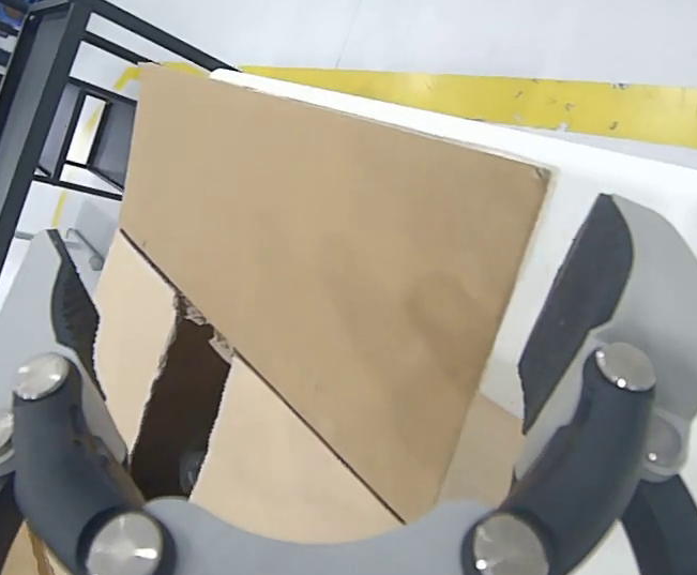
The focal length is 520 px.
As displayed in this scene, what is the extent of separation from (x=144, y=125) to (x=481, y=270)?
274mm

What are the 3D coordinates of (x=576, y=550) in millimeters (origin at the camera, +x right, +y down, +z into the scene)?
(26, 30, 64)

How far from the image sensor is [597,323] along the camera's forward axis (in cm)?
8.1

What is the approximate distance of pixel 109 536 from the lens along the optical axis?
0.062m

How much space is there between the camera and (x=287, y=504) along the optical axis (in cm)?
22.0

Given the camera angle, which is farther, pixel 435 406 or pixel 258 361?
pixel 258 361

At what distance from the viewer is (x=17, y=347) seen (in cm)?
9.1

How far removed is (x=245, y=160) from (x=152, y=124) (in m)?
0.122

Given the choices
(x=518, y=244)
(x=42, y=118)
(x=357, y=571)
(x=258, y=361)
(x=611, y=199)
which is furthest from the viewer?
(x=42, y=118)

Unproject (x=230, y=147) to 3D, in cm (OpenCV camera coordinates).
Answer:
(-5.9, -6.7, 25.4)

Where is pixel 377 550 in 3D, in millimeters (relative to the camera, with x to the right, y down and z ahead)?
(3, 29, 64)

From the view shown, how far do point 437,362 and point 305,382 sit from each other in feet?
0.216

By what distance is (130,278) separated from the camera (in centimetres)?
34.4

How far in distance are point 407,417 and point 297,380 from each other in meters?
0.057

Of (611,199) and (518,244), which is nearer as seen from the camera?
(611,199)

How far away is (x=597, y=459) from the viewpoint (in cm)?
6.8

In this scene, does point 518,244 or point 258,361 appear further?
point 258,361

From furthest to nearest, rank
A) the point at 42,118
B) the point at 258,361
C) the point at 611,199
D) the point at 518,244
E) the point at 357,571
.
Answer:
the point at 42,118 > the point at 258,361 > the point at 518,244 > the point at 611,199 > the point at 357,571

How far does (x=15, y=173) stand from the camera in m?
0.634

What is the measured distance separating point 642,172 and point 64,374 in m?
0.297

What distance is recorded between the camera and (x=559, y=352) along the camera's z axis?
0.088 meters

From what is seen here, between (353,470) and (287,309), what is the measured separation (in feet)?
0.211

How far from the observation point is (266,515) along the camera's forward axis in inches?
8.97
